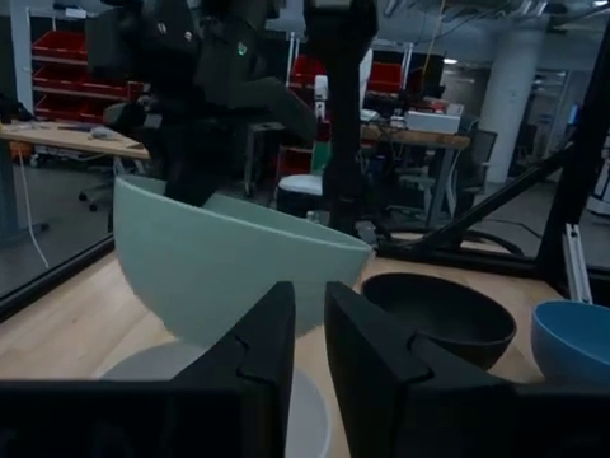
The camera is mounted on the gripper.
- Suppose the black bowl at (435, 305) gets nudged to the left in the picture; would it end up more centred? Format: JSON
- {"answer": "yes"}
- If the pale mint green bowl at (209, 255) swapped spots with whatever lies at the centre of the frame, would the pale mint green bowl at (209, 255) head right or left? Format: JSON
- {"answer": "right"}
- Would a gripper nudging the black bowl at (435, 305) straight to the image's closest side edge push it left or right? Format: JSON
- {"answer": "right"}
